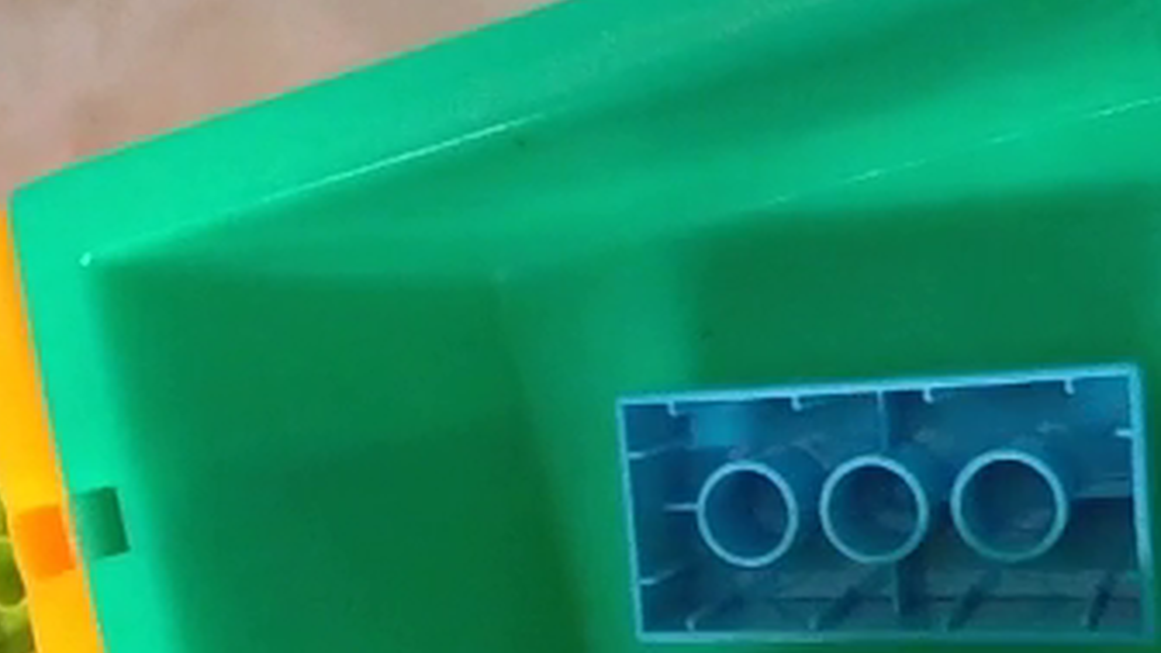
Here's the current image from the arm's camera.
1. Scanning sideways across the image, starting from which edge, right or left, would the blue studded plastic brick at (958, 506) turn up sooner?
right
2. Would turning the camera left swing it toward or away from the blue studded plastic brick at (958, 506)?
away from
